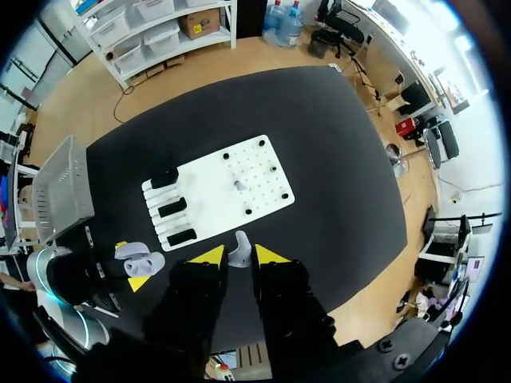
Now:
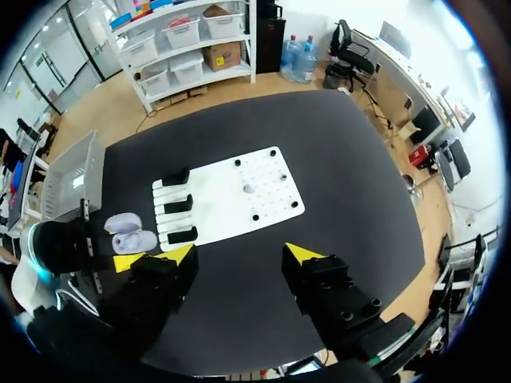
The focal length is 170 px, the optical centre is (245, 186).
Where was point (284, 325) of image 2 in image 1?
hidden
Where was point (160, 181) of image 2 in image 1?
[148, 182]
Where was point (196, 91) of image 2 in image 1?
[173, 61]
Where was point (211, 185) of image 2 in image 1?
[202, 182]
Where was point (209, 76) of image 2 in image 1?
[186, 44]
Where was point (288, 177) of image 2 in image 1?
[278, 168]
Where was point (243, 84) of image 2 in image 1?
[223, 50]
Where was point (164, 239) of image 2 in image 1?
[164, 240]
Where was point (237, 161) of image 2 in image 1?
[225, 154]
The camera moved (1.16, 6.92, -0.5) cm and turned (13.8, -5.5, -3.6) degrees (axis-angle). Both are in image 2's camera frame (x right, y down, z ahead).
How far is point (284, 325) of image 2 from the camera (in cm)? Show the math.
In image 1: hidden, so can't triangulate
Estimated depth ≈ 23.8 cm
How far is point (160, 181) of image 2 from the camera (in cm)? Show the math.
In image 1: (148, 182)
Lens distortion: too large to triangulate
Estimated depth ≈ 34.4 cm
